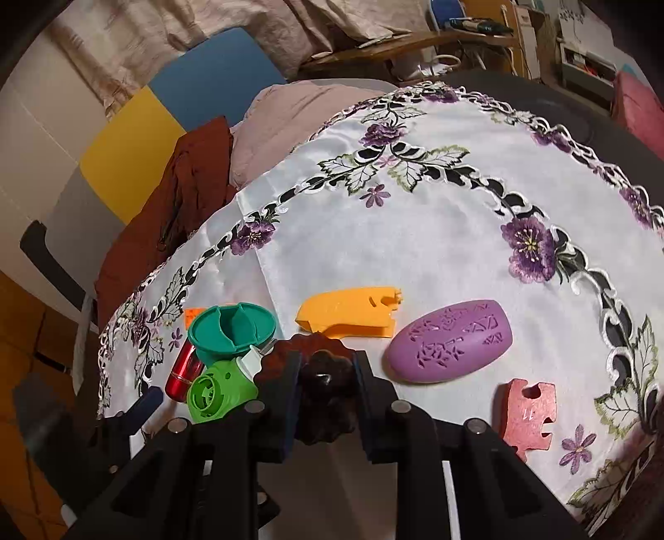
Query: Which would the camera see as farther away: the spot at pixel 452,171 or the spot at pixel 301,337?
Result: the spot at pixel 452,171
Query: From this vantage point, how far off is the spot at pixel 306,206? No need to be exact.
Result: 0.27 m
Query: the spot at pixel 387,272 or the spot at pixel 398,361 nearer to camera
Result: the spot at pixel 398,361
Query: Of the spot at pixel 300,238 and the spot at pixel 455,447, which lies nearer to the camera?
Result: the spot at pixel 455,447
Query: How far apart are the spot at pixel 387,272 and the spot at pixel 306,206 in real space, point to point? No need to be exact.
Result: 0.13 m
